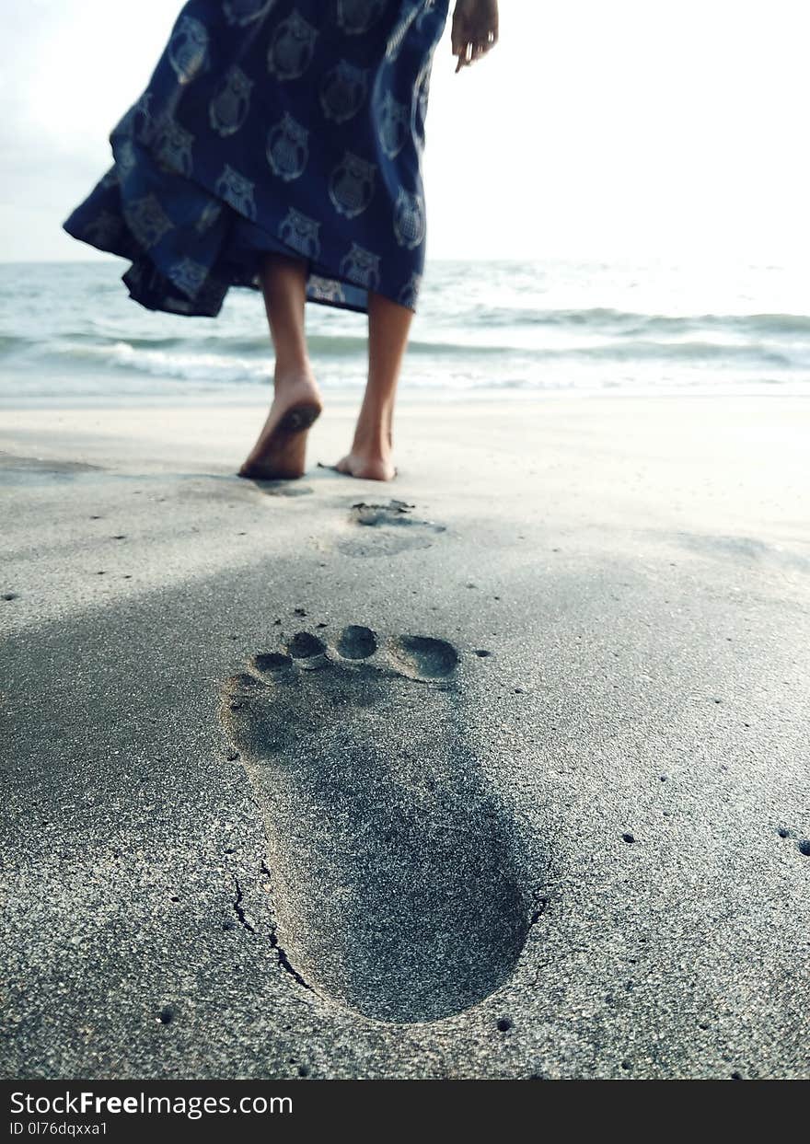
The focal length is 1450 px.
### the large footprint at (380, 825) further than 90 centimetres from cam
Yes or no?
No

### What's the depth of the spot at pixel (63, 740) in this frame? No need to be exact. Say it as you would aloud.
Sixty-three centimetres

### What's the depth to the spot at pixel (186, 652)? No need to be exact. Say it as you would aloud.
Seventy centimetres

